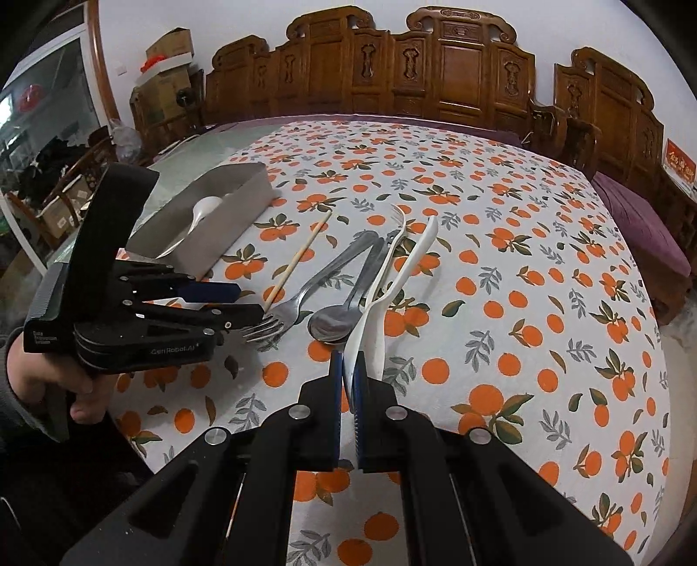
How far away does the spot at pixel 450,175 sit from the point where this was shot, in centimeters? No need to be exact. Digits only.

38

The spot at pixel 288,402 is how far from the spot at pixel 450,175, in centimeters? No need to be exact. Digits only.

39

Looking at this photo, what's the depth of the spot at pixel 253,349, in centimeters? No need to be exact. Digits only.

21

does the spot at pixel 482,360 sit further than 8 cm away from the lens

Yes.

